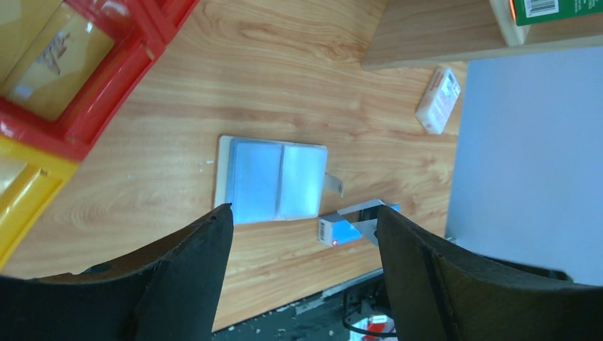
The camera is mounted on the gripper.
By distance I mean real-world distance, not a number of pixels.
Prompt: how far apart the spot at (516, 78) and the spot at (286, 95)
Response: About 551mm.

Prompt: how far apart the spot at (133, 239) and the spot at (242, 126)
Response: About 164mm.

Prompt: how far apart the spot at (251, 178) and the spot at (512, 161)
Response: About 596mm.

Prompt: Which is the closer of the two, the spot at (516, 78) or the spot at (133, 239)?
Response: The spot at (133, 239).

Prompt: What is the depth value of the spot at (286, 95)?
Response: About 389mm.

